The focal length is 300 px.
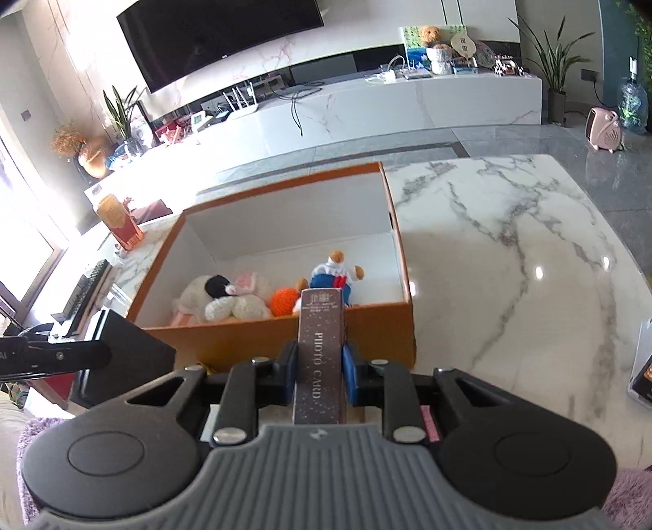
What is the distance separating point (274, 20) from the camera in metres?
1.235

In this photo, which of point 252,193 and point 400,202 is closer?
point 252,193

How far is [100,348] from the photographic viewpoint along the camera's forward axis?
181mm

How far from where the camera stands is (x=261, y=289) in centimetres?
35.8

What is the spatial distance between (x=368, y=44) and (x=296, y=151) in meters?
0.808

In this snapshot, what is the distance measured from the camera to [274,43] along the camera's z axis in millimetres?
1417

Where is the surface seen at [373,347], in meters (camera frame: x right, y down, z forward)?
(0.045, 0.061, 0.254)

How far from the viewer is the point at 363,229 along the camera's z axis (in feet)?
1.420

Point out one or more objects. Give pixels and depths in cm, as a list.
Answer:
- long white console (407, 102): 142.4 cm
- dark television (220, 39): 131.6 cm

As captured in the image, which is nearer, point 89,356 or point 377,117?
point 89,356

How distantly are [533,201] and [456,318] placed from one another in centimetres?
27.0

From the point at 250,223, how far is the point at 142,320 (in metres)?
0.205

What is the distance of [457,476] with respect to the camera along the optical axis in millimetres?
43

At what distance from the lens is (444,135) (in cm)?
144.2

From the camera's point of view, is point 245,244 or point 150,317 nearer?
point 150,317

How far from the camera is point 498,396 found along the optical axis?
6.8 centimetres

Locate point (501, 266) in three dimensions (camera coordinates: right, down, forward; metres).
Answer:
(0.230, -0.011, 0.341)

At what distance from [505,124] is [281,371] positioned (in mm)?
1930
